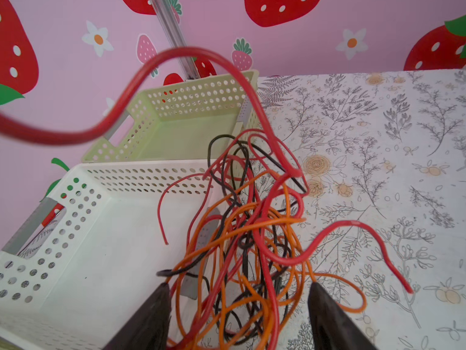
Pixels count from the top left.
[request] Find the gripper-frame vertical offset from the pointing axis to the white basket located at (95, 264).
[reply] In the gripper's own frame, the vertical correction needed to align with the white basket located at (95, 264) is 0.172 meters down.
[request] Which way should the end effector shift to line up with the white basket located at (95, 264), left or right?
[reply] From the hand's current position, the white basket is to the left.
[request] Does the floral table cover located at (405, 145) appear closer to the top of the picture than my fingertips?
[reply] Yes.
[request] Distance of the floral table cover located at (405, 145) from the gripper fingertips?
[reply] The gap from the gripper tips to the floral table cover located at (405, 145) is around 0.319 meters.
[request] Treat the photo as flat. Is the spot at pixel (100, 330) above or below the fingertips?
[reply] The spot at pixel (100, 330) appears below the fingertips in the photo.
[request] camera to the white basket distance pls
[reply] From where the picture was taken, the white basket is about 0.319 meters away.
